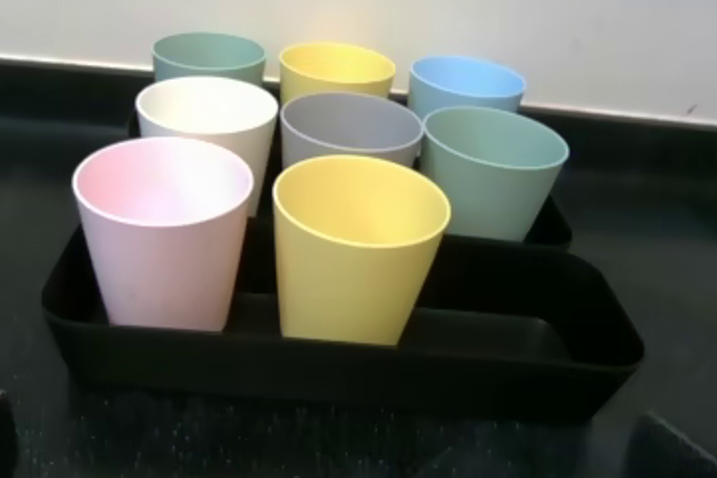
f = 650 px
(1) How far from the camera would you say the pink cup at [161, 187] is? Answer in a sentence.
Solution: Looking through the camera, the pink cup at [161, 187] is about 0.314 m away.
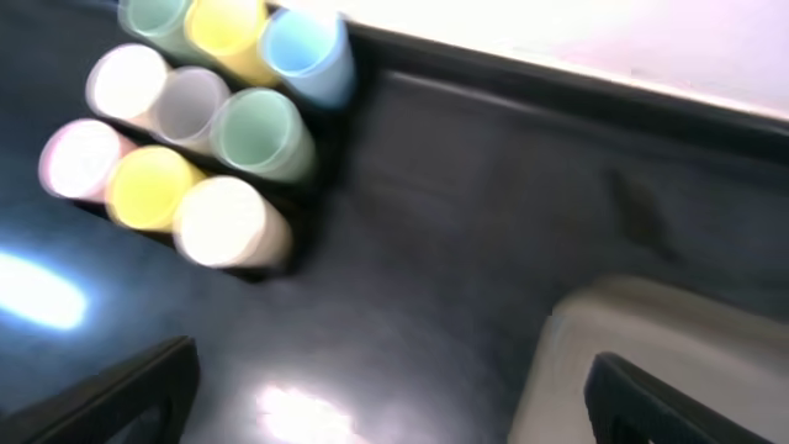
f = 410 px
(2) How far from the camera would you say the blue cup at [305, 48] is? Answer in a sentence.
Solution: Looking through the camera, the blue cup at [305, 48] is about 0.372 m away.
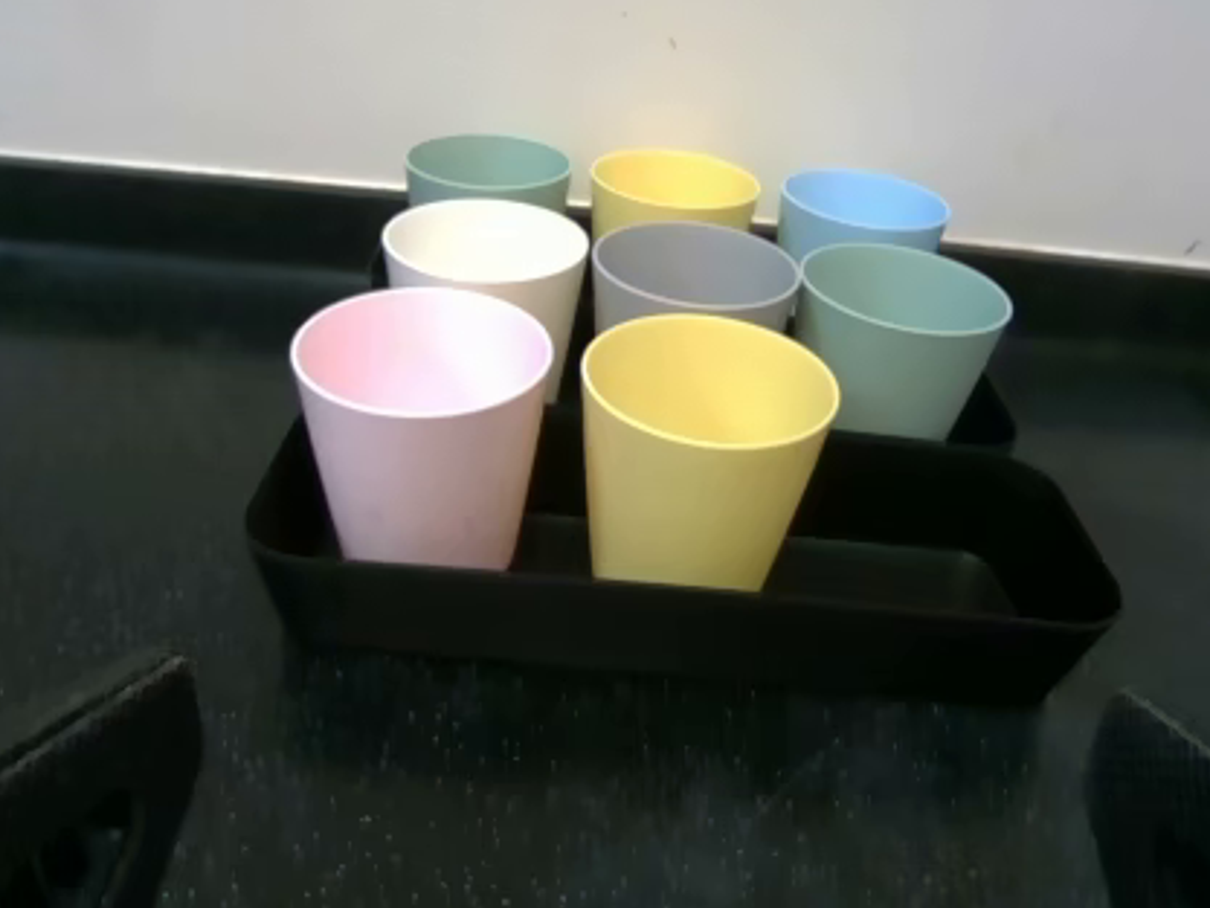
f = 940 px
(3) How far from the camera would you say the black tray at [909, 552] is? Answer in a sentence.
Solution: Looking through the camera, the black tray at [909, 552] is about 0.355 m away.
